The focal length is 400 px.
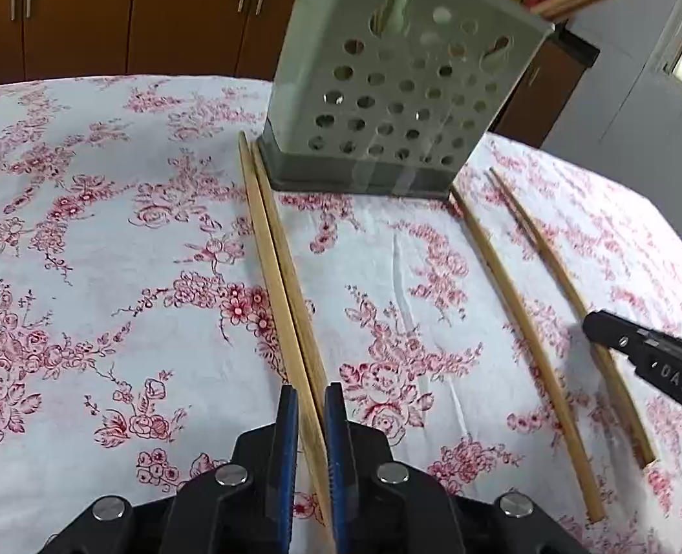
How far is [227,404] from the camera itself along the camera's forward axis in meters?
0.13

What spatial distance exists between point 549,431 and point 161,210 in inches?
8.55

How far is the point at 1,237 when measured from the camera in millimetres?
135

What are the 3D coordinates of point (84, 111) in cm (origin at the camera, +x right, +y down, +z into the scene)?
(-16.9, -11.4, 21.0)

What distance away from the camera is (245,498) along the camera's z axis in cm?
6.6

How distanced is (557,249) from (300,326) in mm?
234

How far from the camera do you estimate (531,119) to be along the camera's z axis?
168.2 cm

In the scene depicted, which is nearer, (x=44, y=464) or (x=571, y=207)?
(x=44, y=464)

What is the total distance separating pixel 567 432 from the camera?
166 millimetres

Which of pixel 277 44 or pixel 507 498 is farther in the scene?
pixel 277 44

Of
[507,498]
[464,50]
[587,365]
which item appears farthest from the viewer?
[587,365]

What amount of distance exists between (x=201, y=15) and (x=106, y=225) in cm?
121.1

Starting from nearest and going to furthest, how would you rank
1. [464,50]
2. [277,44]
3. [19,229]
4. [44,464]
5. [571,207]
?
[44,464]
[19,229]
[464,50]
[571,207]
[277,44]

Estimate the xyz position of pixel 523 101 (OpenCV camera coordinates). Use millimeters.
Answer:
(854, -814, 1587)

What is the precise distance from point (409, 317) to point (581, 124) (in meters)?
1.97

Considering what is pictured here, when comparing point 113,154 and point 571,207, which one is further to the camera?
point 571,207

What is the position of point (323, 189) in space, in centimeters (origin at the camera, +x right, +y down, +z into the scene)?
(-1.0, -5.1, 22.6)

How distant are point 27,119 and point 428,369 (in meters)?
0.29

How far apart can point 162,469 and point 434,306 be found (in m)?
0.14

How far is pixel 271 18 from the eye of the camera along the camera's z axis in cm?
108.8

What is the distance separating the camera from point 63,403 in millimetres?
105

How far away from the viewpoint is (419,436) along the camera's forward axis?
143 millimetres

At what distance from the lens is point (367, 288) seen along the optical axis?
0.19 m
